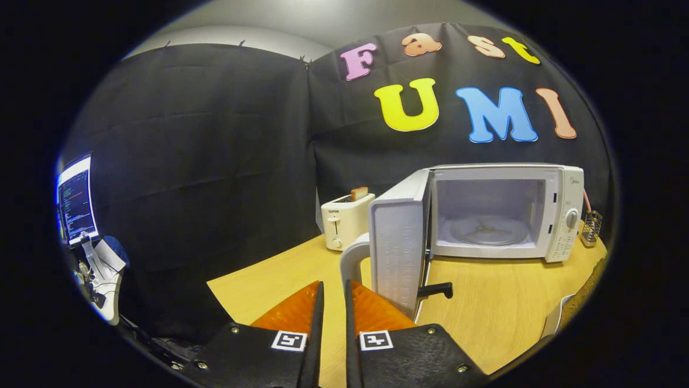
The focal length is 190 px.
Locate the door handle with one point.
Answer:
(352, 262)

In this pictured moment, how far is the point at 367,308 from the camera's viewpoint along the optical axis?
3.81 inches

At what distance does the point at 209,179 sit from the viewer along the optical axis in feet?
2.253

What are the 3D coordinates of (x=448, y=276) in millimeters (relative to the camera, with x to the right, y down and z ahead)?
(228, 199, 336)

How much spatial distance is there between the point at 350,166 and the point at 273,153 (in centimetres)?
40.9

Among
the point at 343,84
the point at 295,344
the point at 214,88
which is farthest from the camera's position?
the point at 343,84

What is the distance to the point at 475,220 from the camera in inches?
17.10

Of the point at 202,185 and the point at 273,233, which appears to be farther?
the point at 273,233

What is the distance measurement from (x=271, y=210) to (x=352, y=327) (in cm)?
91.5

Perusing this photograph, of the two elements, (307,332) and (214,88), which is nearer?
(307,332)

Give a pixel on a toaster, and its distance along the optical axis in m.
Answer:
[345, 220], 0.529 m

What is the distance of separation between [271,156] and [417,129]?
2.342 ft

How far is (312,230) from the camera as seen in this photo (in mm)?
1094

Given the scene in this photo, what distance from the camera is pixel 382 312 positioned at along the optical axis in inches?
3.57

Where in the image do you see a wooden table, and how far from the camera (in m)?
(484,305), 0.202 m

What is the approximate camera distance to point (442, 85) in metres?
0.646

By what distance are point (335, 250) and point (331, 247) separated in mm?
33

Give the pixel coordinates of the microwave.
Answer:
(503,211)

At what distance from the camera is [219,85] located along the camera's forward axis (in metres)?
0.648

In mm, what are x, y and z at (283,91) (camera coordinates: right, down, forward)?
(-349, -696, 928)

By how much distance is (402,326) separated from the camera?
0.244 ft
